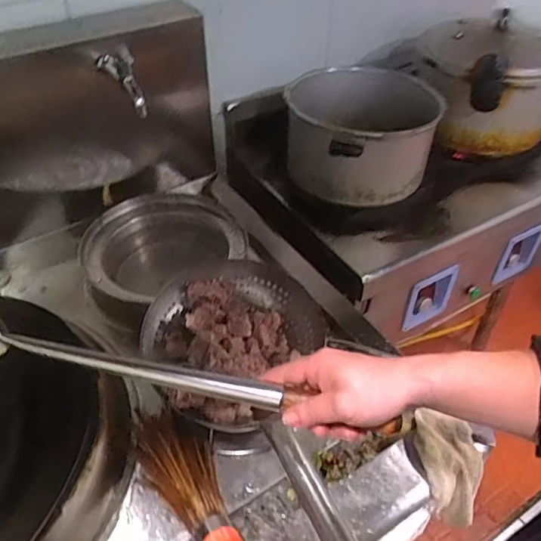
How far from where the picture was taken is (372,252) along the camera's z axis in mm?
1098

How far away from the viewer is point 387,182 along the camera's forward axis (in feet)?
3.569

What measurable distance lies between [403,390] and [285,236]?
0.692 meters

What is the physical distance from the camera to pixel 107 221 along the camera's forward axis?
3.534ft

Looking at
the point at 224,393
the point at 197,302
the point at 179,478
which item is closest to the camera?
the point at 224,393

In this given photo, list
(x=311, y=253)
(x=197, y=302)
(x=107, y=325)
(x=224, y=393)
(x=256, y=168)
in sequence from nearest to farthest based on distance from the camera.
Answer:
(x=224, y=393)
(x=197, y=302)
(x=107, y=325)
(x=311, y=253)
(x=256, y=168)

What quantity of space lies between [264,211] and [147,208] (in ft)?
0.827

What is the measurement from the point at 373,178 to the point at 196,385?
2.306ft

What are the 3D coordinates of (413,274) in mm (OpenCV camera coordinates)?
(312, 9, 1148)

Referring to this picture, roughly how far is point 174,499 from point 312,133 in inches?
27.17

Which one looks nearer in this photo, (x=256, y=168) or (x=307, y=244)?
(x=307, y=244)

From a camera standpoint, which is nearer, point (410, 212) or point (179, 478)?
point (179, 478)

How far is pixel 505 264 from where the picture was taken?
4.711 ft

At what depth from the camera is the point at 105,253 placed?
40.67 inches

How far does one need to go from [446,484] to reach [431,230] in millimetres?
628

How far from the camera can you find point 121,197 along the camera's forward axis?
3.806 ft

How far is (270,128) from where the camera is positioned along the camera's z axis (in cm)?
129.4

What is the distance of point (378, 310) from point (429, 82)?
0.522m

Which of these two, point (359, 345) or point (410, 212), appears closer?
point (359, 345)

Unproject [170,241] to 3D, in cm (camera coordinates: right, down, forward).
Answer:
(-21.1, -6.1, 110.9)

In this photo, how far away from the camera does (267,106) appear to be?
49.61 inches

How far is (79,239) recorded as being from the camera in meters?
1.101

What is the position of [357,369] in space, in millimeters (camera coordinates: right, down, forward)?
(74, 84, 449)
